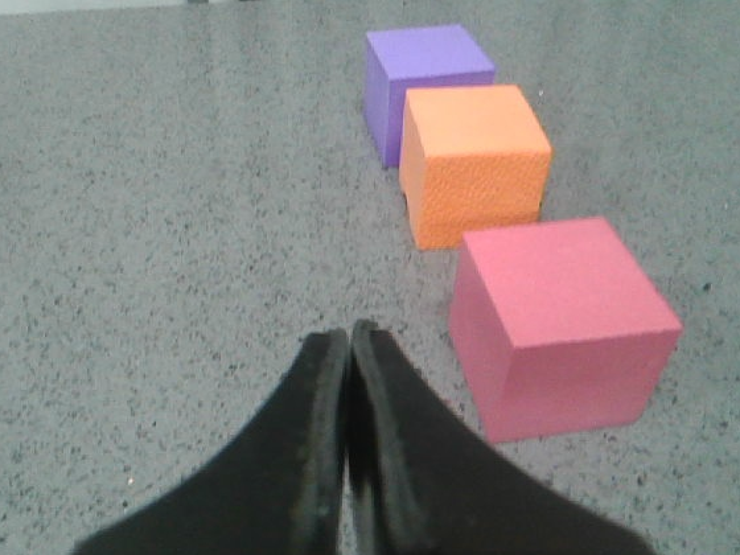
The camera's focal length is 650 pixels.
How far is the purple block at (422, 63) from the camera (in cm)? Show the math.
Actual size ~ 7.9 cm
Endpoints: (365, 115), (463, 28)
Size in pixels = sqrt((463 - 365)**2 + (115 - 28)**2) = 131 px
Depth = focal length * actual size / size in pixels = 650 * 7.9 / 131 = 39.2 cm
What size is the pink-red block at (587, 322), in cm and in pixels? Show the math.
Actual size ~ 8.7 cm
Endpoints: (453, 342), (670, 310)
Size in pixels = sqrt((670 - 453)**2 + (342 - 310)**2) = 219 px
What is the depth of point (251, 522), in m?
0.061
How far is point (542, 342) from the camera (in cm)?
21.3
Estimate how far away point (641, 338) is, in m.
0.217
